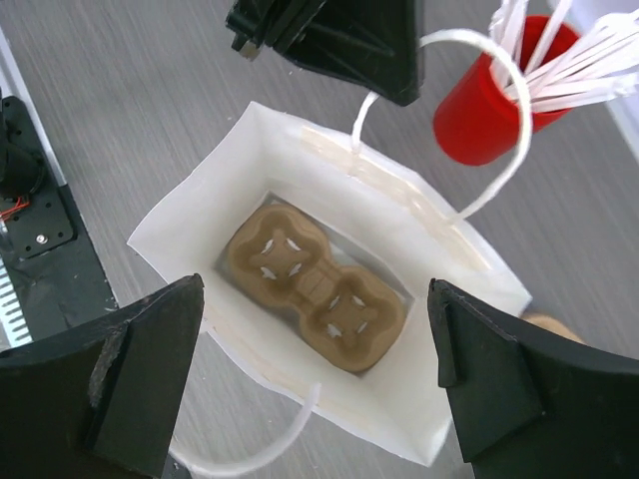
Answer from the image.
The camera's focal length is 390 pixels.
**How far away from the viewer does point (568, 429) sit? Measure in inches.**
Point (568, 429) sits about 2.6 in away.

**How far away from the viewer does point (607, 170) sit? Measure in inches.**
Point (607, 170) sits about 20.8 in away.

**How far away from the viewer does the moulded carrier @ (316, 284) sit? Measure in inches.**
The moulded carrier @ (316, 284) sits about 17.7 in away.

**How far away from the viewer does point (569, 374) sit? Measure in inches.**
Point (569, 374) sits about 2.5 in away.

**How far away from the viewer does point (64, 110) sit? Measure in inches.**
Point (64, 110) sits about 19.4 in away.

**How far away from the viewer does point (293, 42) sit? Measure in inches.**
Point (293, 42) sits about 6.7 in away.

